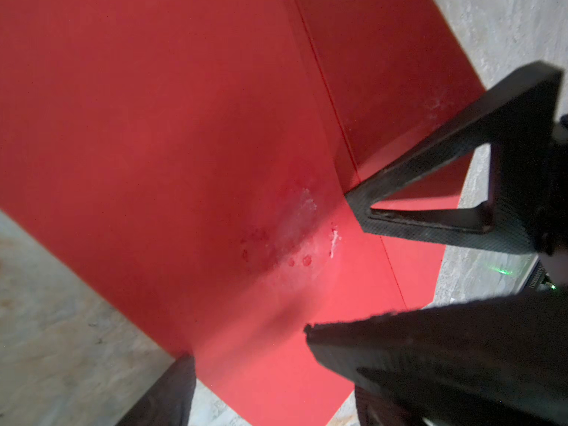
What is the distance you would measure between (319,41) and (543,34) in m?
0.236

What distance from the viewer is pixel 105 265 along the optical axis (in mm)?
73

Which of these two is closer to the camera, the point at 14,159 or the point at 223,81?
the point at 14,159

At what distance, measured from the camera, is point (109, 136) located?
0.229ft

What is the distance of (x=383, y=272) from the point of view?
14.8 cm

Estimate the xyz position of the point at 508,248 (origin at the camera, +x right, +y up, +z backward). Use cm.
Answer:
(9.3, -1.4, -10.6)

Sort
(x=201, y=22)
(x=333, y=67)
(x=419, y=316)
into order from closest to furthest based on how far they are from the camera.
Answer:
(x=419, y=316) → (x=201, y=22) → (x=333, y=67)

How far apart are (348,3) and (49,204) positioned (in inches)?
4.73

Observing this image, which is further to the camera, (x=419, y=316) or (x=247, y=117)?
(x=247, y=117)

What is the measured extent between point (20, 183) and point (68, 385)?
0.194 feet

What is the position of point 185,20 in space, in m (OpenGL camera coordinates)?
(-0.030, 0.053, -0.075)

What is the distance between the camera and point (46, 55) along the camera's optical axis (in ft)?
0.200

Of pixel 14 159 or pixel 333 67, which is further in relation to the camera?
pixel 333 67

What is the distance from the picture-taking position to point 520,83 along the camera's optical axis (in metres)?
0.081

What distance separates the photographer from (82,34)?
0.064 m

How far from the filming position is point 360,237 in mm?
131

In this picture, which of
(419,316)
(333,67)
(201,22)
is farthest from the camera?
(333,67)

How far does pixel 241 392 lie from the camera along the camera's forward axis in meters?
0.107

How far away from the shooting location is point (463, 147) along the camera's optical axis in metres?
0.089

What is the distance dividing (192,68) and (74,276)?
0.068m

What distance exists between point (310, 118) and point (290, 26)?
0.030 metres

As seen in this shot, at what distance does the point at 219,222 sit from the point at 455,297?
217mm

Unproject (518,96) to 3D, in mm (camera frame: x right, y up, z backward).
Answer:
(69, 32, -78)
